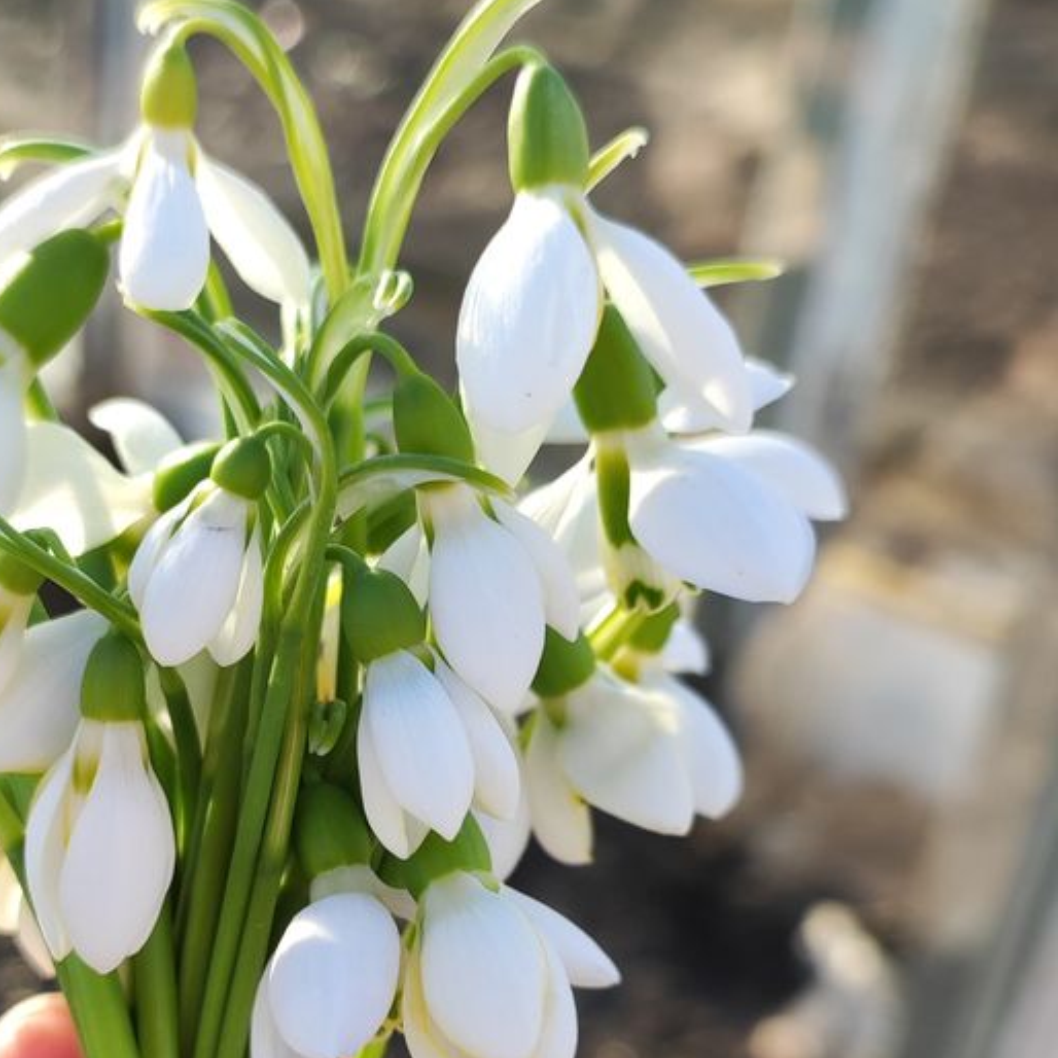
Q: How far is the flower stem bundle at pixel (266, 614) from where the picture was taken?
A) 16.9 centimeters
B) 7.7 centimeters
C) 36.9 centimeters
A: A
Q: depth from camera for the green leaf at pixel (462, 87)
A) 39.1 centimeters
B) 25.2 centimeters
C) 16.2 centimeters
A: C
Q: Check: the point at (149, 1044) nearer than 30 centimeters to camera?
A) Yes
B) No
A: A
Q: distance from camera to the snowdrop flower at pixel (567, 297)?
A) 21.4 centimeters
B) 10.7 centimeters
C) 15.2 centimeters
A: C
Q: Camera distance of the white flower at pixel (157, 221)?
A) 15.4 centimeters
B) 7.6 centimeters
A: A
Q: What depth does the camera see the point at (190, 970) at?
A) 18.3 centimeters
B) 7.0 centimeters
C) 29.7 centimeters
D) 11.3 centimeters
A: A
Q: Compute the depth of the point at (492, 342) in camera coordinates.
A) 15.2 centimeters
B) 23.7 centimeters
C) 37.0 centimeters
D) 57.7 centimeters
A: A
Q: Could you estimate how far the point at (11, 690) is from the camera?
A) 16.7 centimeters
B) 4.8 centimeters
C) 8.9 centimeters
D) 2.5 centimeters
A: A
